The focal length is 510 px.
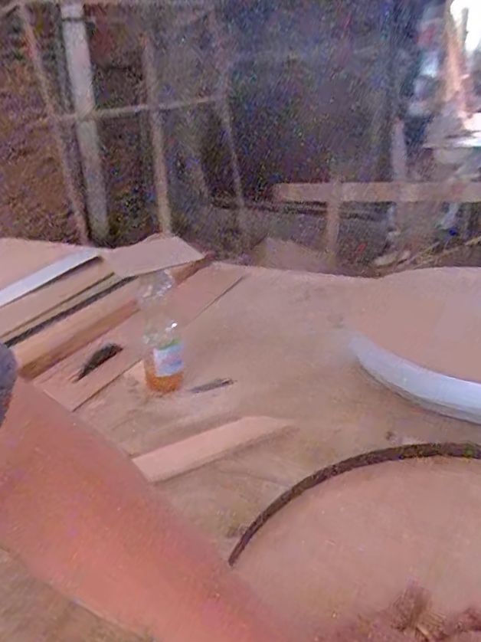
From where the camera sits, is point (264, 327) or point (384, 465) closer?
point (384, 465)

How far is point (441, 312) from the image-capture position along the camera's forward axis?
27.48 inches

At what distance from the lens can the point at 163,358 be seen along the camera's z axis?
85.1 cm

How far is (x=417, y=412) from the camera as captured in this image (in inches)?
30.52

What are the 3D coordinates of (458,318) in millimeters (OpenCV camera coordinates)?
(296, -4, 692)

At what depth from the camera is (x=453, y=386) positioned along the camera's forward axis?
72.4 centimetres

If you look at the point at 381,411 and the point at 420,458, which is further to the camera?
the point at 381,411

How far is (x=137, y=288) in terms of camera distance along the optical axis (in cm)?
80.1

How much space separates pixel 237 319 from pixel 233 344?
4.8cm

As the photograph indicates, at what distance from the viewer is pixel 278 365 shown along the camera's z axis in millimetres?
906

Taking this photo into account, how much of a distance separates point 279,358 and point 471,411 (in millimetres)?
321

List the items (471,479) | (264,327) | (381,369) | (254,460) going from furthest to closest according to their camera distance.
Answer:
1. (264,327)
2. (381,369)
3. (254,460)
4. (471,479)

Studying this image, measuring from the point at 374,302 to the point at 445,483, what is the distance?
304 mm

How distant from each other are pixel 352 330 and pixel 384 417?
145 mm

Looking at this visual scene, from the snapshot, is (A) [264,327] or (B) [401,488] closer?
(B) [401,488]

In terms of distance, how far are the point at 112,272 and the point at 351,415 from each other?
45.1 cm

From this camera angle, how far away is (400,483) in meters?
0.546

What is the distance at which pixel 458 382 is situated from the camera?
71.2 centimetres

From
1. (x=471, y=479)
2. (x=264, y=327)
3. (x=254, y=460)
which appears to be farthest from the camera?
(x=264, y=327)

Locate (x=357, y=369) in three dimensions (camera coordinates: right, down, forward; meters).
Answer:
(0.190, 0.079, 0.827)

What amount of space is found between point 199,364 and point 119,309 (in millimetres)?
187

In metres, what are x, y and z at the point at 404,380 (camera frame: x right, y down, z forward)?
(0.252, 0.091, 0.783)

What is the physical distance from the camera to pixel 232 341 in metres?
0.941
